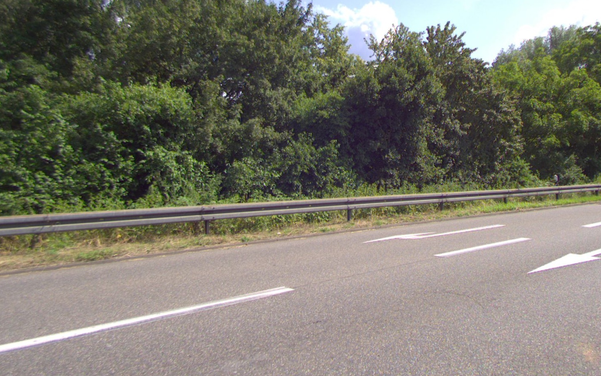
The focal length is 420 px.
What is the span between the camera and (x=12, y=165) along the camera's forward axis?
10.8 meters

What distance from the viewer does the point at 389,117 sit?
1699 centimetres

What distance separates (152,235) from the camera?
30.6 feet

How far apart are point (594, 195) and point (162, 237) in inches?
788

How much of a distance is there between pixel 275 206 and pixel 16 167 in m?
6.17

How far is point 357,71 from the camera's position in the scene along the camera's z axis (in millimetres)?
16216

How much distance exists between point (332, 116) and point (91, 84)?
830 cm

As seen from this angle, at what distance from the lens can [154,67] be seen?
63.6 feet

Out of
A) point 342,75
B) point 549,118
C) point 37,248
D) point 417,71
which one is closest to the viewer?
point 37,248

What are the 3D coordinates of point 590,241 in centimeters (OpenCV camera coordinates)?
(576, 103, 804)

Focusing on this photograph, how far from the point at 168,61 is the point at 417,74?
9.92 m

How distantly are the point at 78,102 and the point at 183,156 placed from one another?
3322 millimetres

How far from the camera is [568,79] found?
2821 centimetres

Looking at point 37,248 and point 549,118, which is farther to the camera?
point 549,118

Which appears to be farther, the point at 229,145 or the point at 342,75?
the point at 342,75

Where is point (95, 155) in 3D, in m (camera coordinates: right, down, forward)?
(-5.42, -0.86, 11.81)

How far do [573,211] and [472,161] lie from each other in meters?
6.81

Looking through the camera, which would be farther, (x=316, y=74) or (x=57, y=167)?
(x=316, y=74)

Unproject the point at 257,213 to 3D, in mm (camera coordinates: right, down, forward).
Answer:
(-961, 539, 9856)

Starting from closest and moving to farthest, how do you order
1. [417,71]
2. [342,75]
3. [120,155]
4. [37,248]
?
1. [37,248]
2. [120,155]
3. [417,71]
4. [342,75]

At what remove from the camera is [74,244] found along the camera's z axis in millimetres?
8487

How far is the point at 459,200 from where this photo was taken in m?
14.3

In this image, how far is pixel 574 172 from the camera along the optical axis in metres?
26.2
